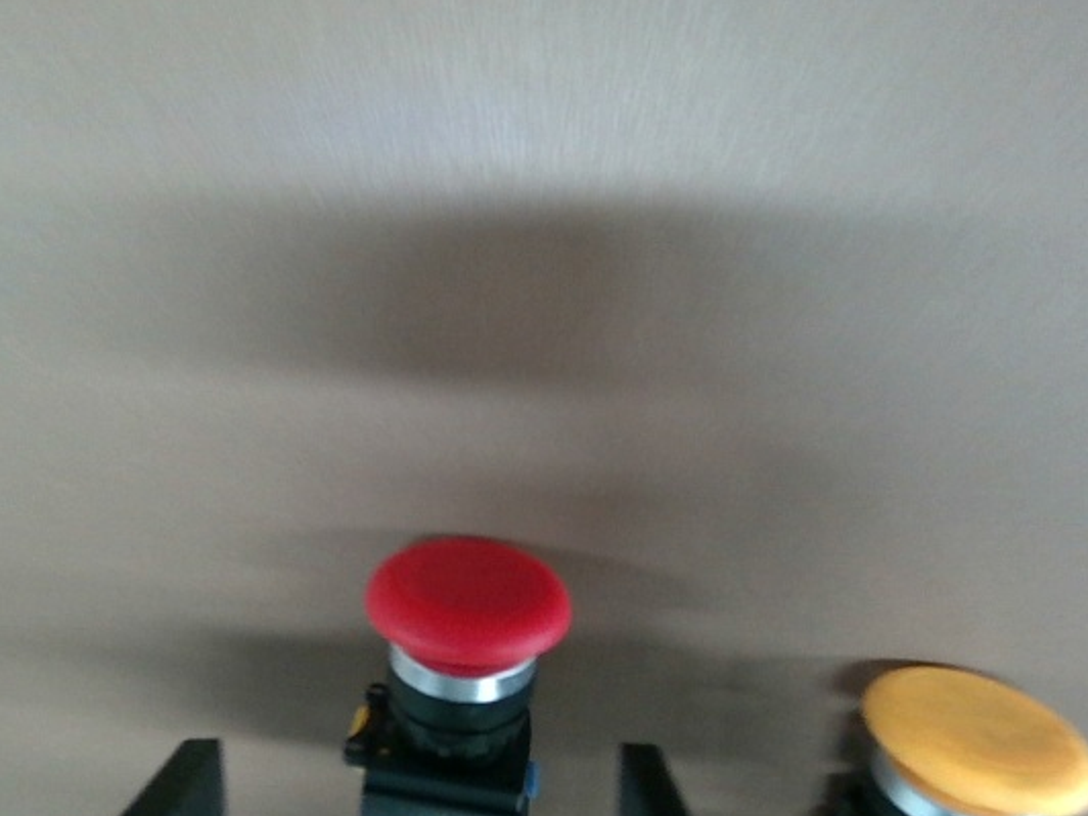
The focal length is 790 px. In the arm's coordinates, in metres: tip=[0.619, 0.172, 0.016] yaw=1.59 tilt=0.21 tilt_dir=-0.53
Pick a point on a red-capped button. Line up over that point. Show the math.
Red-capped button: pixel (471, 606)
Spot straight below the gripper: (427, 773)
Error right in the image ≈ 0.010 m
Error up in the image ≈ 0.039 m
Image right, in the arm's axes = (cos(yaw), sin(yaw)) = (cos(1.59), sin(1.59)) = (-0.019, 1.000)
Image up, in the arm's axes = (-sin(yaw), cos(yaw)) = (-1.000, -0.019)
Move = error right * image right + error up * image up = 0.010 * (-0.019, 1.000) + 0.039 * (-1.000, -0.019) = (-0.039, 0.009) m
Goal = tip + move = (0.619, 0.172) + (-0.039, 0.009) = (0.580, 0.181) m
Length of the move = sqrt((-0.039)^2 + 0.009^2) = 0.040 m
Already lined up (within 0.02 m)? 0.040 >= 0.02, so no
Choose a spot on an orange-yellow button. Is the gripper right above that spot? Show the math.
Orange-yellow button: pixel (986, 749)
Spot straight below the gripper: (427, 773)
Error right in the image ≈ 0.106 m
Error up in the image ≈ 0.014 m
Image right, in the arm's axes = (cos(yaw), sin(yaw)) = (cos(1.59), sin(1.59)) = (-0.019, 1.000)
Image up, in the arm's axes = (-sin(yaw), cos(yaw)) = (-1.000, -0.019)
Move = error right * image right + error up * image up = 0.106 * (-0.019, 1.000) + 0.014 * (-1.000, -0.019) = (-0.016, 0.106) m
Goal = tip + move = (0.619, 0.172) + (-0.016, 0.106) = (0.603, 0.278) m
Length of the move = sqrt((-0.016)^2 + 0.106^2) = 0.107 m
Lined up (within 0.02 m)? 0.107 >= 0.02, so no
